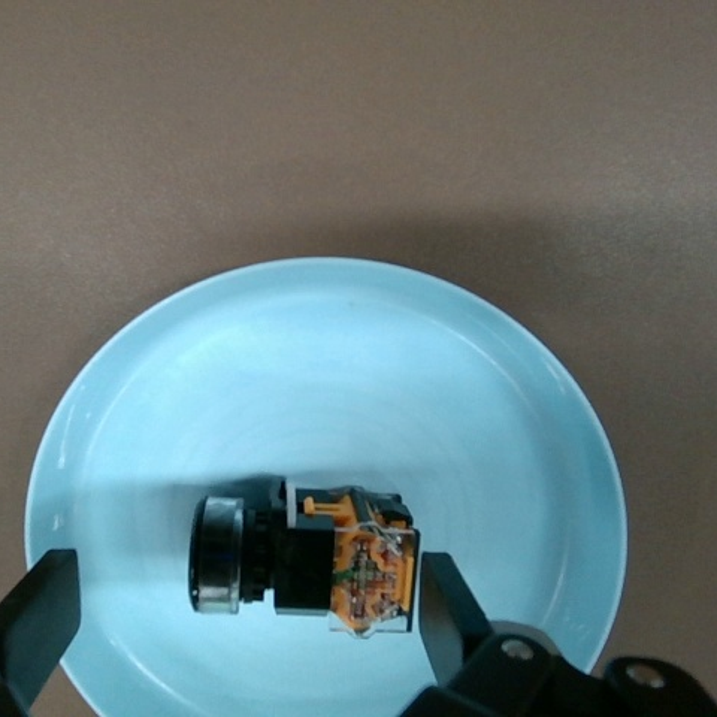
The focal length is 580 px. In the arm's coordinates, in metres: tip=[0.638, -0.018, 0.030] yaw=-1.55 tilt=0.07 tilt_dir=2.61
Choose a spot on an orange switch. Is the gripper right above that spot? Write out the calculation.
Orange switch: at (311, 568)
Going straight down, the gripper lands at: (250, 575)
Offset right in the image ≈ 0.017 m
Offset up in the image ≈ 0.003 m
Image right, in the arm's axes = (cos(yaw), sin(yaw)) = (cos(-1.55), sin(-1.55)) = (0.021, -1.000)
Image up, in the arm's axes = (-sin(yaw), cos(yaw)) = (1.000, 0.021)
Move = offset right × image right + offset up × image up = 0.017 × (0.021, -1.000) + 0.003 × (1.000, 0.021) = (0.003, -0.017) m
Goal = tip + move = (0.638, -0.018) + (0.003, -0.017) = (0.641, -0.035) m
Distance to move = √(0.003² + (-0.017)²) = 0.017 m
Lined up (within 0.02 m)? 0.017 < 0.02, so yes
